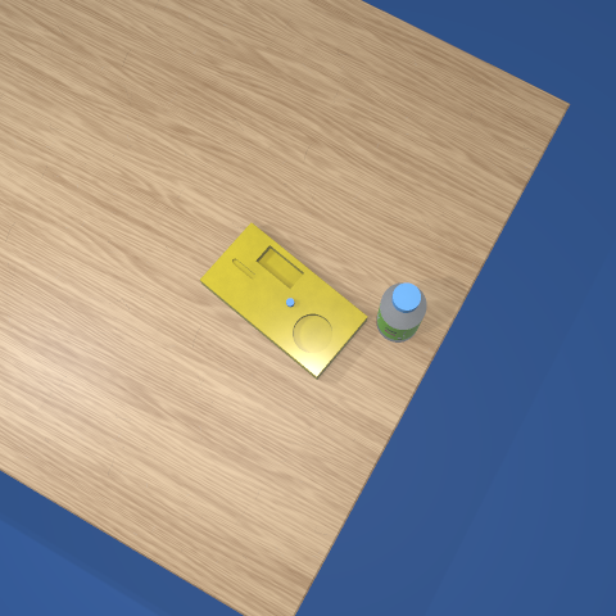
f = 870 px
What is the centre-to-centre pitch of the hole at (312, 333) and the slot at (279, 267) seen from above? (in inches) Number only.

3.5

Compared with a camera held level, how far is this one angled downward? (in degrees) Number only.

77

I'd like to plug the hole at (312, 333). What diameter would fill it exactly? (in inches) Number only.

1.8

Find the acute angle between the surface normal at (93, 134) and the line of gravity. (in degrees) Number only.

0

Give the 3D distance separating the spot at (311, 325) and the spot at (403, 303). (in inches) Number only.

5.9

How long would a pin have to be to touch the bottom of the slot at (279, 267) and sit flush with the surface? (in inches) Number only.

0.5

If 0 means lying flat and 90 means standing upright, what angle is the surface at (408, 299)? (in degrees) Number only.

0

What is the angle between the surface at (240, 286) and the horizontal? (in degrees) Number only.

0

